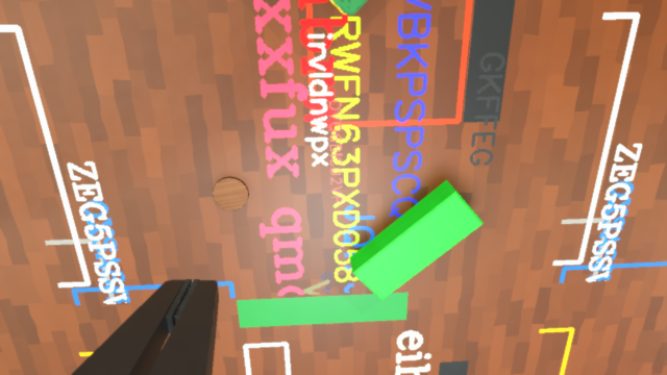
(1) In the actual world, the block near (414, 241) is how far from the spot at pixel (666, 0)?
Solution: Roughly 0.176 m in a straight line.
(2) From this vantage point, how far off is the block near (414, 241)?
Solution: Maybe 0.243 m.
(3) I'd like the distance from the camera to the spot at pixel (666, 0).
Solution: Maybe 0.220 m.
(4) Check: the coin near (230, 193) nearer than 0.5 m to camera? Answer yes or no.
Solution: Yes
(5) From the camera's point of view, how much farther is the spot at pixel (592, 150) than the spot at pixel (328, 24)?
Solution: It's 0.033 m farther away.
